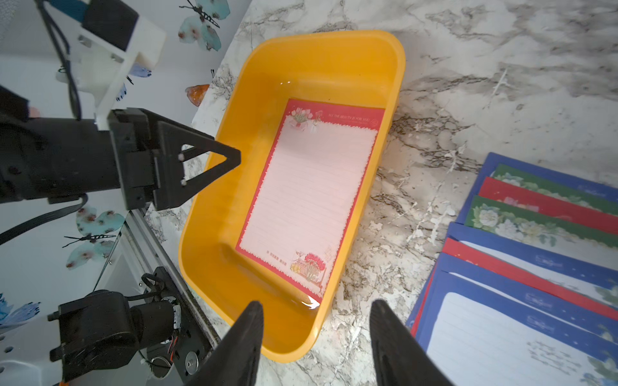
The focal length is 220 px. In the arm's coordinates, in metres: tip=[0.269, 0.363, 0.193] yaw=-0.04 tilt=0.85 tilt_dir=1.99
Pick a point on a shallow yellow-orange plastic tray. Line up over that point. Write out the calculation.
Shallow yellow-orange plastic tray: at (344, 67)
Going straight down, the gripper lands at: (382, 280)
Offset right in the picture ≈ -0.023 m
Offset up in the picture ≈ 0.259 m
Picture right, in the arm's axes = (cos(yaw), sin(yaw)) = (cos(-0.04), sin(-0.04)) = (0.999, -0.040)
Picture up, in the arm's axes = (-sin(yaw), cos(yaw)) = (0.040, 0.999)
Move = offset right × picture right + offset up × picture up = -0.023 × (0.999, -0.040) + 0.259 × (0.040, 0.999) = (-0.013, 0.260) m
New position = tip + move = (0.269, 0.363) + (-0.013, 0.260) = (0.256, 0.623) m
Length of the move = √((-0.013)² + 0.260²) = 0.260 m
Lined up to begin with (within 0.02 m)? 0.260 ≥ 0.02, so no
